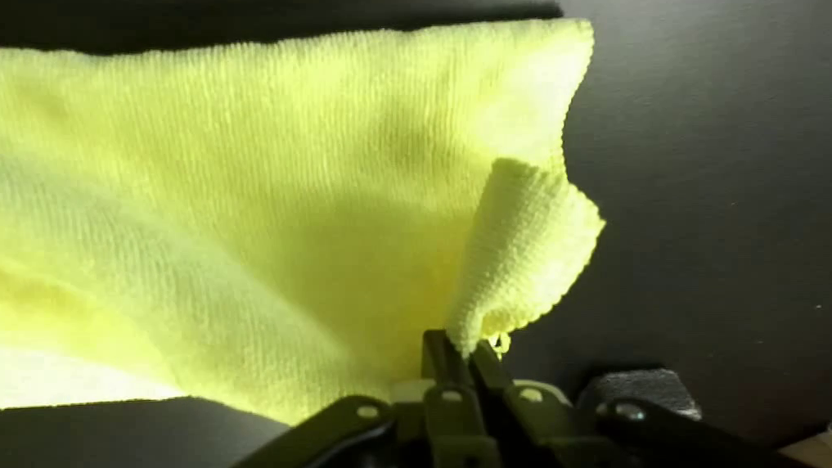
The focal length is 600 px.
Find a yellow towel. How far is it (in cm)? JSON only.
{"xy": [154, 224], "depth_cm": 18.1}
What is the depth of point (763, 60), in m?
0.22
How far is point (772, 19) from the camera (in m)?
0.21
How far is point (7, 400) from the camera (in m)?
0.24
